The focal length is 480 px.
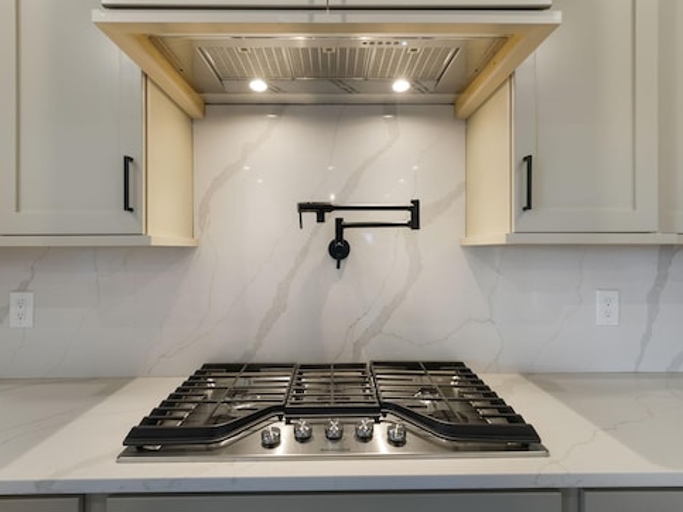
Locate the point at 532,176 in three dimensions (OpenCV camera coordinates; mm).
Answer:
(474, -198, 1179)

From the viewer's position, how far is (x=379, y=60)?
3.93ft

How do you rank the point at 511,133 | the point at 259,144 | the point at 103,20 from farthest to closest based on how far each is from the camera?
the point at 259,144
the point at 511,133
the point at 103,20

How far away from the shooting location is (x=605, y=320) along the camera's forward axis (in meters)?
1.53

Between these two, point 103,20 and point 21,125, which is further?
point 21,125

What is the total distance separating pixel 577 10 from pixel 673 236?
63 centimetres

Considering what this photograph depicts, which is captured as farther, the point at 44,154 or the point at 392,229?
the point at 392,229

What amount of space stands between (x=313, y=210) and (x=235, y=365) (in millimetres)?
548

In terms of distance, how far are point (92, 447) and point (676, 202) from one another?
4.92ft

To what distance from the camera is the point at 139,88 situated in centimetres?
118

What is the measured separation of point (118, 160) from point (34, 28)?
0.39 m

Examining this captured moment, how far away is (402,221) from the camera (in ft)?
5.01

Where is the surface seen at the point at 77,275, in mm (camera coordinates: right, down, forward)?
(-827, 60, 1504)

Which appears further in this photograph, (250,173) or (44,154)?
(250,173)

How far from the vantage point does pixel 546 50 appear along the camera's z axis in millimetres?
1184

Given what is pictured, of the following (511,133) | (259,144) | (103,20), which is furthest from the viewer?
(259,144)

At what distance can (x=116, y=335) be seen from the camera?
4.97ft

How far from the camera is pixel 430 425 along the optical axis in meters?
0.97

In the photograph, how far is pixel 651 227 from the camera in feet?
3.98

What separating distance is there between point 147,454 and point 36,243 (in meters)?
0.64

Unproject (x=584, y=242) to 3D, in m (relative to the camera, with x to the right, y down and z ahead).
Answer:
(0.61, -0.03, 1.20)

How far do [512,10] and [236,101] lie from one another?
34.1 inches

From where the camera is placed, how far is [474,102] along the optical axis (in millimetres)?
1377
